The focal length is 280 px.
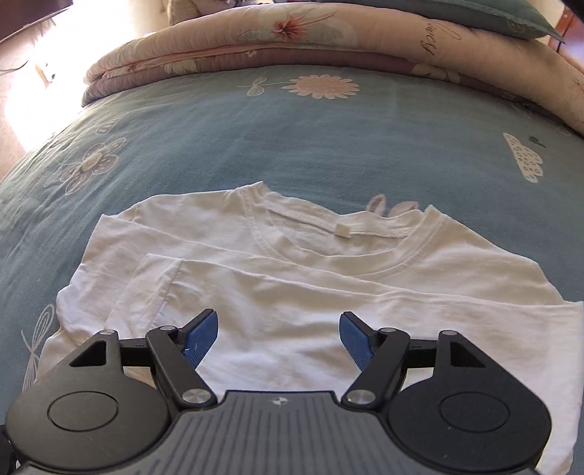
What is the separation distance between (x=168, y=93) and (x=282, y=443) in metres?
0.774

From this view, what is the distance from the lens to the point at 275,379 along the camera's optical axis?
164 mm

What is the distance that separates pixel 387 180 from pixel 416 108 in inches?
9.00

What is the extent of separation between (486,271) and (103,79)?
1305 mm

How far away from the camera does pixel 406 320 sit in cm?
17.6

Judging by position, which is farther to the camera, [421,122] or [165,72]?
[165,72]

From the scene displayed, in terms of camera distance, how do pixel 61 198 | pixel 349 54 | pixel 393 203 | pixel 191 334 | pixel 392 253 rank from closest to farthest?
pixel 191 334, pixel 392 253, pixel 393 203, pixel 61 198, pixel 349 54

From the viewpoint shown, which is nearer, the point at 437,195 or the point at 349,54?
the point at 437,195

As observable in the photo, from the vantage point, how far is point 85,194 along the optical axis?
35.1cm

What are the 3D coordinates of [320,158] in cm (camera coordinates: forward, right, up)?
(32.2, 3.4, 9.4)

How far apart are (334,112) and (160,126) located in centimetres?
31.9

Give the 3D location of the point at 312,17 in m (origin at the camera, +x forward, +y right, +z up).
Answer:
(0.502, 0.055, 0.514)

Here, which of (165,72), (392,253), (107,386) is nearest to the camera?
(107,386)

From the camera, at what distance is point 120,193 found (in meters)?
0.328

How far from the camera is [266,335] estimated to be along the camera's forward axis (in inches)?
7.31

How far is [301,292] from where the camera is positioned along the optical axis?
20.5cm

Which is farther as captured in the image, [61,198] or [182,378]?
[61,198]

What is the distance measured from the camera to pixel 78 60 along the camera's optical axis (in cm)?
110.2

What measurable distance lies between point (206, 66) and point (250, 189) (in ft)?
2.131

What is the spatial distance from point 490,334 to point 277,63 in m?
0.735

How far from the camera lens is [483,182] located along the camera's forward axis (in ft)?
0.885

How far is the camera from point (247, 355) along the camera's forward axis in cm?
17.8

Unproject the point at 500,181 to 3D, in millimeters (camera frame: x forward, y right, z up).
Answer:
(270, 259, 73)
